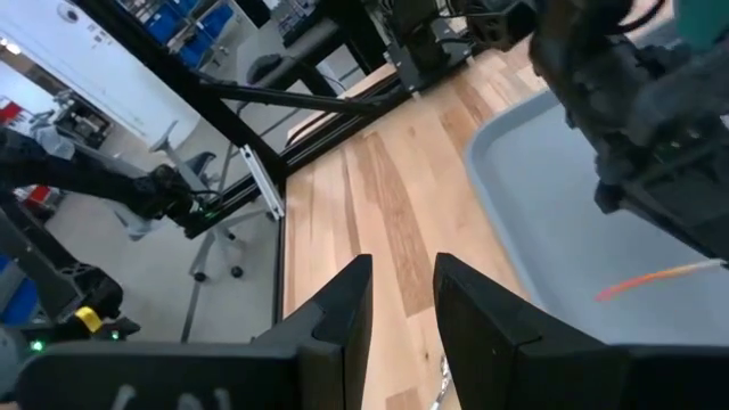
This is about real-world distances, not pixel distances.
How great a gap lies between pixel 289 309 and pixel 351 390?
50.7 cm

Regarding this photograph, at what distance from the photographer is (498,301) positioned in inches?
2.89

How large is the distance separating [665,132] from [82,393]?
0.829 feet

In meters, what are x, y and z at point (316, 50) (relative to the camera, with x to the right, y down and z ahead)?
(-0.170, -0.515, 1.205)

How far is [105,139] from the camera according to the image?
200.38 inches

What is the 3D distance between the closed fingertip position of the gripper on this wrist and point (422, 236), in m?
0.39

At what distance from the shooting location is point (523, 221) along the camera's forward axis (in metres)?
0.42

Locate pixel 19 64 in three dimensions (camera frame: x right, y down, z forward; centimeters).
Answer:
(-426.1, -174.6, 445.5)

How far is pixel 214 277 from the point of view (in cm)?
234.0

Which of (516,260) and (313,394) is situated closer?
(313,394)

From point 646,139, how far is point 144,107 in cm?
466.5

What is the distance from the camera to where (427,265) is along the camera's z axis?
457mm

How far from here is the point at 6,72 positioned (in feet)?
14.35

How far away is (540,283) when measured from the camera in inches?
14.19

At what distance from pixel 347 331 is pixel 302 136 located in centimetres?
79.9

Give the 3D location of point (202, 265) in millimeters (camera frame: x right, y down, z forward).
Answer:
(-1131, 403, 2495)

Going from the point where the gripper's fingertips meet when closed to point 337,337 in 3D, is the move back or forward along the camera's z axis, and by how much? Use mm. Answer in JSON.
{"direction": "back", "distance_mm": 50}

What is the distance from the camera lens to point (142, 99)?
392.1 cm

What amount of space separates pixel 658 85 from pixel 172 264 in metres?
3.10

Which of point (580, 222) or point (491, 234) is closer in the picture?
point (580, 222)

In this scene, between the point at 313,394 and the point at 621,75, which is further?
the point at 621,75

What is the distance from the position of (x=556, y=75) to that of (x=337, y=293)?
0.883 feet

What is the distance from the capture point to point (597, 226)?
0.37 metres

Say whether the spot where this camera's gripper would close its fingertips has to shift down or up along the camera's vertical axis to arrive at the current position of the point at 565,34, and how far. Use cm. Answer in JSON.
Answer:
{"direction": "up", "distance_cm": 13.2}

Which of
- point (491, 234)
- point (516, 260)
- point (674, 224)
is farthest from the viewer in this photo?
point (491, 234)

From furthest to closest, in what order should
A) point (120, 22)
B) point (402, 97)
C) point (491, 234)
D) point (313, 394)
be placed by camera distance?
point (402, 97) → point (120, 22) → point (491, 234) → point (313, 394)

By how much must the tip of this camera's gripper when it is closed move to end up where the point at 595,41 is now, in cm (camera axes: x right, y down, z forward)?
(13.8, -12.7, 12.9)
